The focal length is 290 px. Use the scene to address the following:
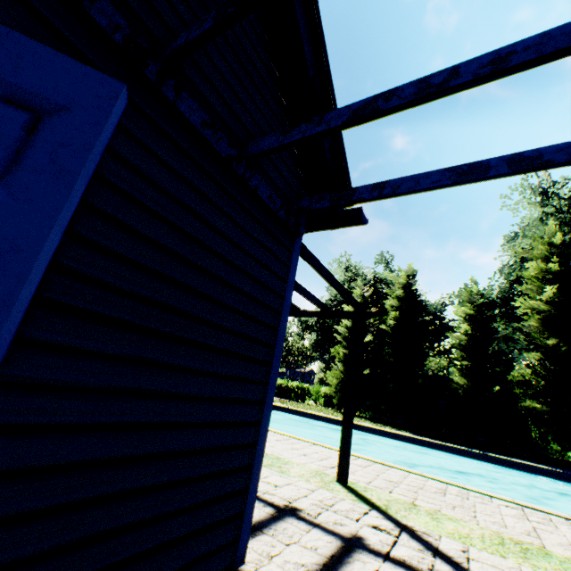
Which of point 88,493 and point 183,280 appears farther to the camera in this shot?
point 183,280

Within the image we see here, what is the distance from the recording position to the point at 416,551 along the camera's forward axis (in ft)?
9.72

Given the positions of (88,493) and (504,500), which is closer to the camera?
(88,493)

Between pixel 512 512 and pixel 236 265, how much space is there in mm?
6545

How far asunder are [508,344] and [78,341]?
4296 cm

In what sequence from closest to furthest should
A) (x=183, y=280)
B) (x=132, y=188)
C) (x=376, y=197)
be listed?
(x=132, y=188) → (x=183, y=280) → (x=376, y=197)

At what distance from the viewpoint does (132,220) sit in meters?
1.58

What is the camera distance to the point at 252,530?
9.13 feet

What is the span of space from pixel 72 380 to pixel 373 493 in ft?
16.4

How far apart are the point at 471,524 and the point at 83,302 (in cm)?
559

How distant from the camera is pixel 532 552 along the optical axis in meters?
3.49

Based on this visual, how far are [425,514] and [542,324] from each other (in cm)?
2262

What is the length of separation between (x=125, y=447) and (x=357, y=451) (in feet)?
58.1

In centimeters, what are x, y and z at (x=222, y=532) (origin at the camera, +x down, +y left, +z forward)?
(181, 46, 209)

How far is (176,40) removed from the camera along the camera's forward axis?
170 cm

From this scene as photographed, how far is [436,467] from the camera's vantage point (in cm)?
1420

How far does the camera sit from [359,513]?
368cm

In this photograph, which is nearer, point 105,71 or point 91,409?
point 91,409

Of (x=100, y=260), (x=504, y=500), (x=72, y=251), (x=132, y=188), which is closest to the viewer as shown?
(x=72, y=251)

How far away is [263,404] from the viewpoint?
8.38ft

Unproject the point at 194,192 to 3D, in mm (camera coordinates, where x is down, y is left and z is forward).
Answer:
(-637, 625, 1952)

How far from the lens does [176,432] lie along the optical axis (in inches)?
70.2

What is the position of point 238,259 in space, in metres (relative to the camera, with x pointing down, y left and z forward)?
(-0.21, 0.38, 2.32)
